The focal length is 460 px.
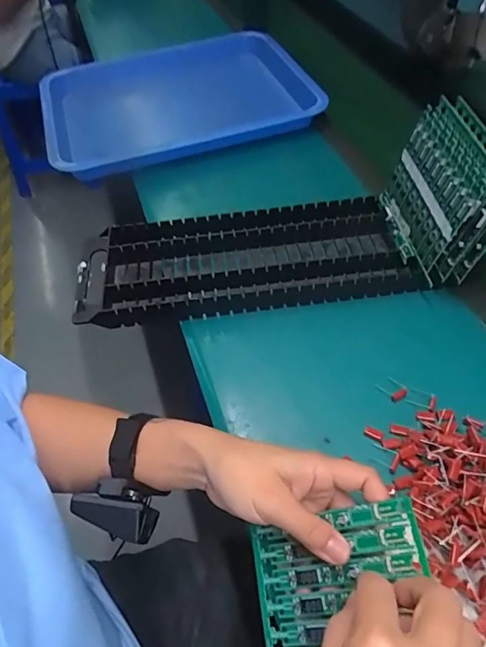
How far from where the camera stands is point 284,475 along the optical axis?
330 millimetres

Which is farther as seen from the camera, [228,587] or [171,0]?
[171,0]

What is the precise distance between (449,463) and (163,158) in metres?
0.558

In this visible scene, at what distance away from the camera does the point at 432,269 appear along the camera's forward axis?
1.609ft

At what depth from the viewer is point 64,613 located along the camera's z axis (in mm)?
314

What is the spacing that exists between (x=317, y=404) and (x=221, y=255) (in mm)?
223

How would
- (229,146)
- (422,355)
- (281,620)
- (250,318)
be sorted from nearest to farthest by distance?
1. (281,620)
2. (422,355)
3. (250,318)
4. (229,146)

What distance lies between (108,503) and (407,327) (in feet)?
1.102

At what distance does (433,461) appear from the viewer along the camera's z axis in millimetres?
382

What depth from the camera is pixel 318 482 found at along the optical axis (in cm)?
33.3

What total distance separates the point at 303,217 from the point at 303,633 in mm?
421

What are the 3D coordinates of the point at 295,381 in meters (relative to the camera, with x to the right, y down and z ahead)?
(0.052, 0.058, 0.459)

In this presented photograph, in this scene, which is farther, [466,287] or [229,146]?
[229,146]

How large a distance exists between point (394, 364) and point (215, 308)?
0.644 ft

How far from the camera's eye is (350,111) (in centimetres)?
70.0

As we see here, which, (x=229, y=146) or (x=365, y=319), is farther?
(x=229, y=146)

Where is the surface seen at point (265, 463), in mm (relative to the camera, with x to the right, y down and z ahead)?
(16, 102, 330)

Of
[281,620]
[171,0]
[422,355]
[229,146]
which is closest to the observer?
[281,620]

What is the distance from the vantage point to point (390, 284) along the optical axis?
19.47 inches

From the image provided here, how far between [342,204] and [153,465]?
1.218ft

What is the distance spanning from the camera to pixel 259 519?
324 millimetres

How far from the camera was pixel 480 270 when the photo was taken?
50.8 cm

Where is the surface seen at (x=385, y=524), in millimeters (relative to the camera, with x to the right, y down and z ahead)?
(98, 139, 315)
